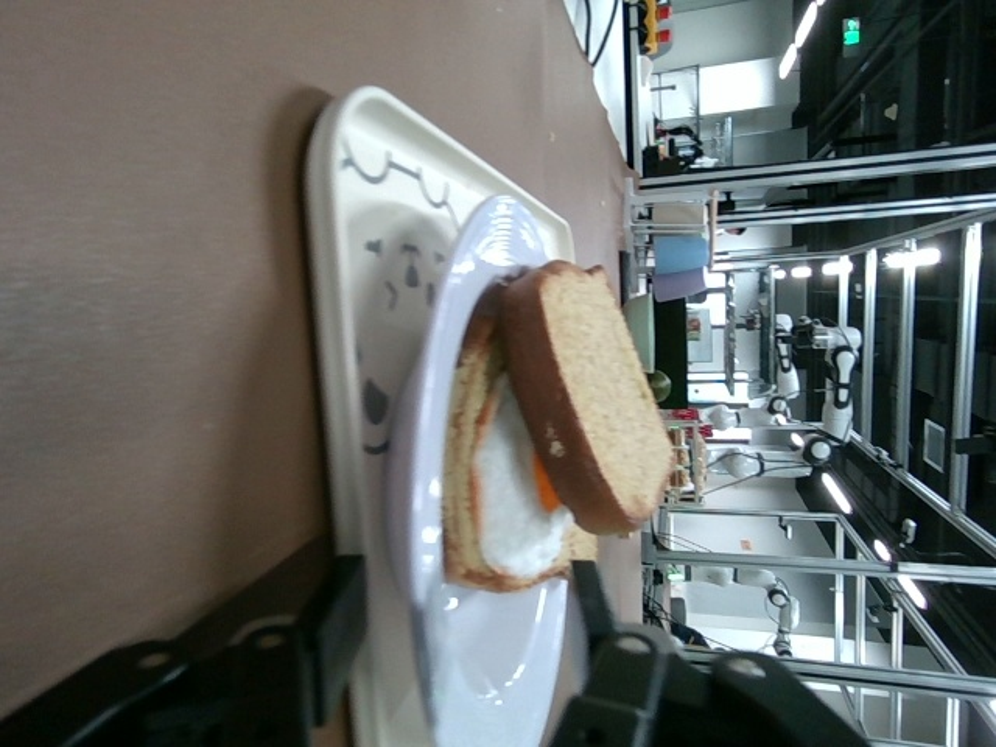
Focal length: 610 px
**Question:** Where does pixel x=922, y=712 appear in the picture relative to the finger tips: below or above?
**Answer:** below

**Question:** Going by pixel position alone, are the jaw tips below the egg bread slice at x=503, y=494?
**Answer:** yes

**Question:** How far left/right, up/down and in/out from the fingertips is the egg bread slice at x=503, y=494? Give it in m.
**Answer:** 0.010 m to the right / 0.016 m up / 0.057 m forward

